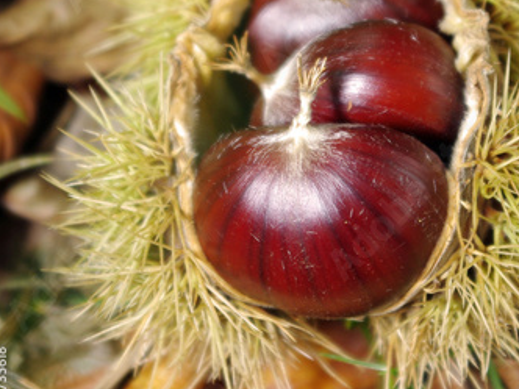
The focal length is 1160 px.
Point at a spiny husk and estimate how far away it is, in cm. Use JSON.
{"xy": [493, 161], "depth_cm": 14.6}
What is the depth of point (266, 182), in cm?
13.9
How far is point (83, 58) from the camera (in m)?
0.189
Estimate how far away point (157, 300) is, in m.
0.148
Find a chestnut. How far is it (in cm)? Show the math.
Pixel: (319, 216)
Opposite edges: (194, 216), (444, 216)
Apparent size = 444 - 194 = 250 px
Physical size ≈ 3.0 cm
Distance from the camera = focal length * physical size / apparent size = 1160 * 3.0 / 250 = 13.9 cm
